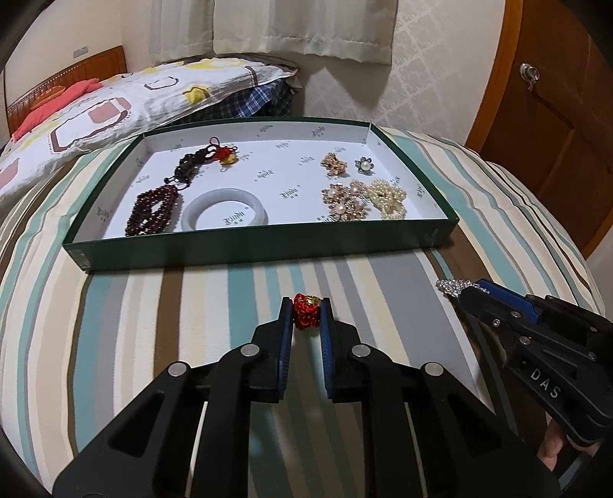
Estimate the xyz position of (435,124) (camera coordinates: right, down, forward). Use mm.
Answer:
(458, -436, 664)

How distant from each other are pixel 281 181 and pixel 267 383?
20.3 centimetres

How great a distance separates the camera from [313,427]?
0.10m

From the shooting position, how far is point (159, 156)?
0.840ft

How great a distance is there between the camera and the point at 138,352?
10.8 cm

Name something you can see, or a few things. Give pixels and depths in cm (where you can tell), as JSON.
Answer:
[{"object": "patterned quilt", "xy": [96, 115]}, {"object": "wooden door", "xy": [556, 115]}, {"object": "black-and-red knotted cord", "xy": [187, 167]}, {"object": "white jade bangle", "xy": [223, 208]}, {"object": "pearl brooch", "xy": [387, 197], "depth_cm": 20.7}, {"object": "green tray", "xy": [268, 245], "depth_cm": 15.1}]

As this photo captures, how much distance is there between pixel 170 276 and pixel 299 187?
5.72 inches

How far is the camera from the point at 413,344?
0.13 metres

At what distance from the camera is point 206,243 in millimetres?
138

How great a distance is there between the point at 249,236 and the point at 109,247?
0.341 ft

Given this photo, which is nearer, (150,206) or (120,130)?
(150,206)

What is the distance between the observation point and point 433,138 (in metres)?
0.47

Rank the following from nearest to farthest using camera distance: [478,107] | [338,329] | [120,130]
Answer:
[338,329] < [120,130] < [478,107]

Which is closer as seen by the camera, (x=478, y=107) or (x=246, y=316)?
(x=246, y=316)

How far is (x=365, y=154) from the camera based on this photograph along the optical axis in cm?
29.8

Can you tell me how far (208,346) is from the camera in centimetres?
12.0

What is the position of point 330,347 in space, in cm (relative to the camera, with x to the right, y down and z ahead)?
(0.9, 3.6, 7.9)

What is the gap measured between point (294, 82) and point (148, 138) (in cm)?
78.4
